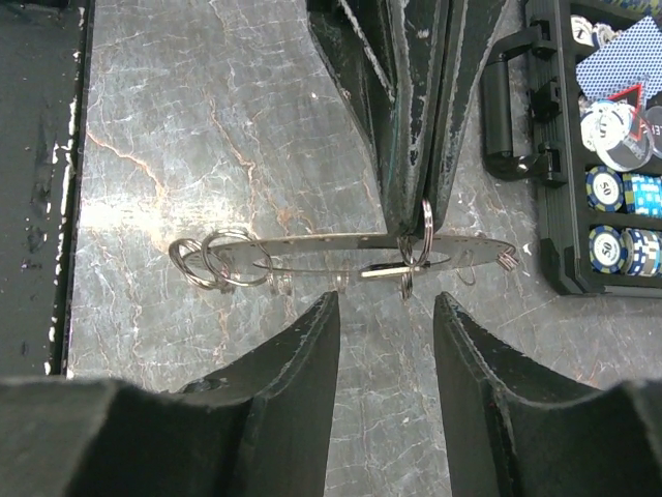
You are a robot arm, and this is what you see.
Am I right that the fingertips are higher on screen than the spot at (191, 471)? yes
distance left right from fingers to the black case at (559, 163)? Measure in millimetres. 140 millimetres to the right
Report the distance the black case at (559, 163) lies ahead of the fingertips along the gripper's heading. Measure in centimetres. 20.5 centimetres
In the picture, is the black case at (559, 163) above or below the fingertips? above
